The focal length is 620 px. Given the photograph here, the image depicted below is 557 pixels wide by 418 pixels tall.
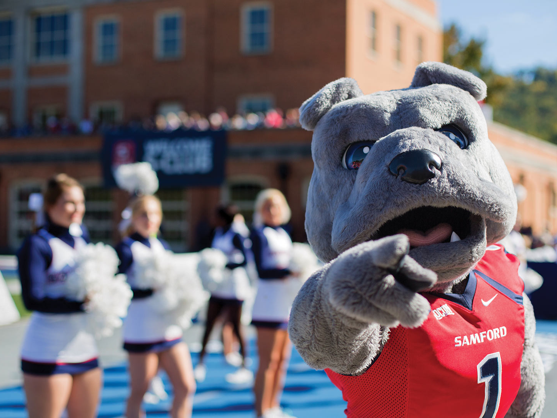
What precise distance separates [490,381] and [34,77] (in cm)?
2744

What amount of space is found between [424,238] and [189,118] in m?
19.9

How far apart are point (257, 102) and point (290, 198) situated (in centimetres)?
482

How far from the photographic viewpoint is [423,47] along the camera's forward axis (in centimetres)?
2490

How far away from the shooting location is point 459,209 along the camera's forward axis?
169 cm

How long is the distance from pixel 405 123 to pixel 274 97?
2100cm

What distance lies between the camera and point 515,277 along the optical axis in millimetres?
2065

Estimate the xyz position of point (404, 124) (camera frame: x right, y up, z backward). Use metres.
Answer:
(0.36, 0.24, -1.77)

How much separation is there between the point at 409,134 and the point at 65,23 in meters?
26.7

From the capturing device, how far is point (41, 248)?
3561 millimetres

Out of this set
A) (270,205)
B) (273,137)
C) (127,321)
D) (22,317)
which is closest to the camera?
(127,321)

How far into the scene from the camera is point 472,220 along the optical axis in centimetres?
168

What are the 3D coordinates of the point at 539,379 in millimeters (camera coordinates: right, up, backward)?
(877, -572, -2079)

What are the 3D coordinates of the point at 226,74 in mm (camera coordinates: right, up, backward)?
(-1938, 5030, -23028)

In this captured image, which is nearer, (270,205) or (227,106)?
(270,205)

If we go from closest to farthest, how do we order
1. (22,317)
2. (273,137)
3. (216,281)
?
(216,281)
(22,317)
(273,137)

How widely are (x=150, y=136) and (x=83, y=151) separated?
3.59 meters

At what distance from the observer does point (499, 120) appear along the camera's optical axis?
6100cm

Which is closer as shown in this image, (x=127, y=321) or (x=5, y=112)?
(x=127, y=321)

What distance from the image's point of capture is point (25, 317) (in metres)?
11.2

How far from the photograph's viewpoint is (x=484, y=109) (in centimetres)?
2070

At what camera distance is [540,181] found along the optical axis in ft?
101

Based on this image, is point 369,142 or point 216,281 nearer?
point 369,142
